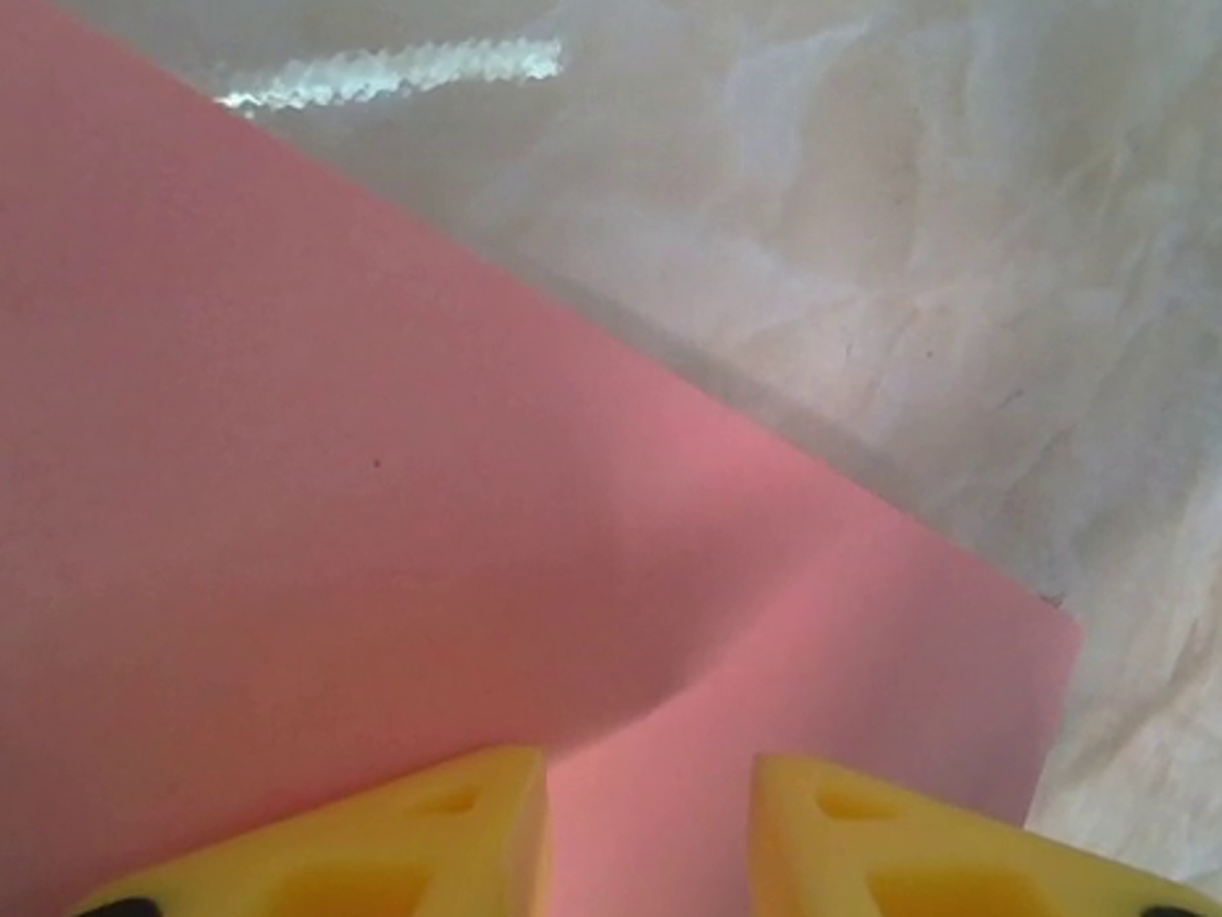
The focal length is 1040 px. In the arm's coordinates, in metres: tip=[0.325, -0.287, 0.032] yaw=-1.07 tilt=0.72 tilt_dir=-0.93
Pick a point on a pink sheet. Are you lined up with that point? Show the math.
Pink sheet: pixel (214, 466)
Spot straight below the gripper: (558, 724)
Gap right in the image ≈ -0.029 m
Gap up in the image ≈ 0.035 m
Image right, in the arm's axes = (cos(yaw), sin(yaw)) = (cos(-1.07), sin(-1.07)) = (0.480, -0.877)
Image up, in the arm's axes = (-sin(yaw), cos(yaw)) = (0.877, 0.480)
Move = gap right * image right + gap up * image up = -0.029 * (0.480, -0.877) + 0.035 * (0.877, 0.480) = (0.017, 0.042) m
Target = tip + move = (0.325, -0.287) + (0.017, 0.042) = (0.342, -0.245) m
Length of the move = sqrt(0.017^2 + 0.042^2) = 0.045 m
Lined up (within 0.02 m)? 0.045 >= 0.02, so no
